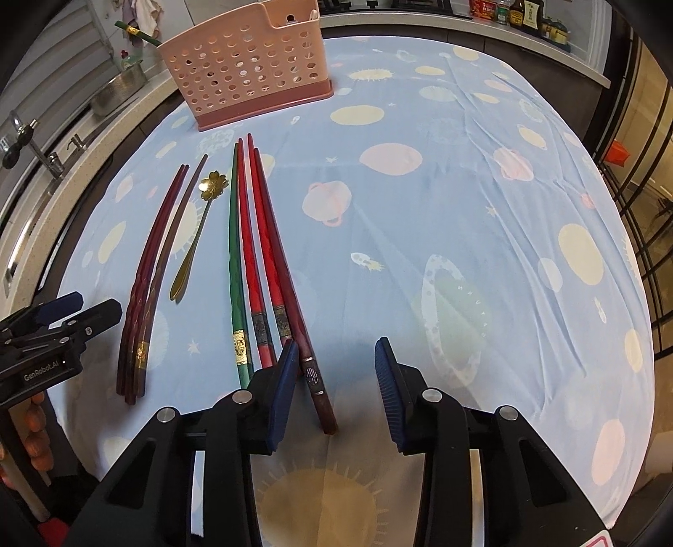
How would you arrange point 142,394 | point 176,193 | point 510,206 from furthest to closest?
point 176,193, point 510,206, point 142,394

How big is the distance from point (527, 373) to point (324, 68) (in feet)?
1.11

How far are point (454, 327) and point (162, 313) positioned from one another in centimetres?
18.9

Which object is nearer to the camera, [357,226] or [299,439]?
[299,439]

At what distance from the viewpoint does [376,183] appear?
175 mm

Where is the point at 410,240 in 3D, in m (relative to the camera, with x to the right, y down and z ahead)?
(0.043, -0.025, 0.152)

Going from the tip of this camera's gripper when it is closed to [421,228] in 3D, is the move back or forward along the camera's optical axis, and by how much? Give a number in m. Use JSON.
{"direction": "forward", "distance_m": 0.025}

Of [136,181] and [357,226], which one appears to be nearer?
[357,226]

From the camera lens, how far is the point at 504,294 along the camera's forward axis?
0.420ft

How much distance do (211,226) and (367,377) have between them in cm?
15.6

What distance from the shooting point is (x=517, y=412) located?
0.202 feet

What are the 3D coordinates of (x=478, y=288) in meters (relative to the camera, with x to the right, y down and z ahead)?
(0.079, 0.003, 0.132)

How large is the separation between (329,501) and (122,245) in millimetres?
281

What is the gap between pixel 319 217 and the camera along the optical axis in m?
0.17

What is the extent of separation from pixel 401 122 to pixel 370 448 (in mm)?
255

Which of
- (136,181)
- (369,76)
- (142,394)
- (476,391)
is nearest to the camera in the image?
(476,391)

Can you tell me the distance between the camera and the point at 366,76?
27.3 cm

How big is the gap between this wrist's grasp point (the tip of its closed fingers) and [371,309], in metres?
0.03

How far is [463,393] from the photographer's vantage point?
0.362ft

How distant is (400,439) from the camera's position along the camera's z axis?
67 mm

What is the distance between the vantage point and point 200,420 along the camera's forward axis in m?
0.07

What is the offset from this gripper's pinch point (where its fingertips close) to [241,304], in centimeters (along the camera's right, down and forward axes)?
(-5.8, -2.3, 1.8)

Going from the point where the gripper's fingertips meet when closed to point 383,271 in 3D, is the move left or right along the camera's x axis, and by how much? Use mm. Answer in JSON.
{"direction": "right", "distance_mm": 25}

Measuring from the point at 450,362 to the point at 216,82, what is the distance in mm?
353

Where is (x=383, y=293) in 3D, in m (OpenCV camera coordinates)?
(0.024, 0.006, 0.140)

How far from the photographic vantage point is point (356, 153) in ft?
0.63

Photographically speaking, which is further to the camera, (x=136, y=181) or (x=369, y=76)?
(x=369, y=76)
